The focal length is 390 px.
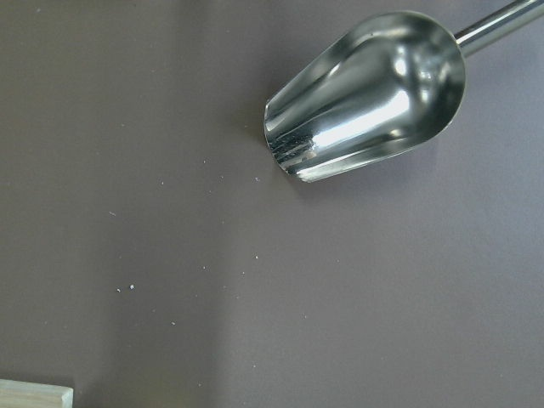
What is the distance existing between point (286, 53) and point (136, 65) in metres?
0.12

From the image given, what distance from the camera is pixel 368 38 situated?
0.28 metres

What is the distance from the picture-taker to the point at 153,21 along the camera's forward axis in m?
0.32

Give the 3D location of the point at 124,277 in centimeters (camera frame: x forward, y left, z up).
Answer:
(31.4, 11.9, -6.0)

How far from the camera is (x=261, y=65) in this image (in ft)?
1.04

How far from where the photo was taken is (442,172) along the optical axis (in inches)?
12.45

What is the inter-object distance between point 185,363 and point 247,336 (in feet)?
0.18

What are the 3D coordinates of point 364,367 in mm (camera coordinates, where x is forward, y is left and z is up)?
(315, -73, -132)

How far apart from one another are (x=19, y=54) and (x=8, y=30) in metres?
0.02

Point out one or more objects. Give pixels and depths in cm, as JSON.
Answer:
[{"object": "metal scoop", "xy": [370, 94], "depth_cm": 29.2}]

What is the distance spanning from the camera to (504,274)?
0.32m

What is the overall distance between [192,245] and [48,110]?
0.519 ft

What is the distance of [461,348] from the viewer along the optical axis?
31.5cm

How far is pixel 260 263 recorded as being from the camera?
1.033 ft

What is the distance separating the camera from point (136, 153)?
31.5cm
